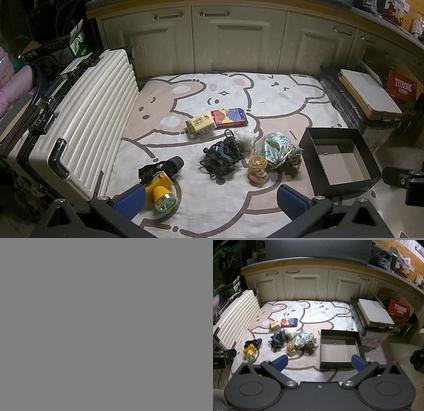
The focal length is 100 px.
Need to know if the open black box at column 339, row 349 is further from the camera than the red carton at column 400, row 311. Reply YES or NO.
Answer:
NO
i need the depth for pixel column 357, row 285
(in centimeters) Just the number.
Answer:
67.5
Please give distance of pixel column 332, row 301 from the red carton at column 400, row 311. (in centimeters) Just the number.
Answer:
57.5
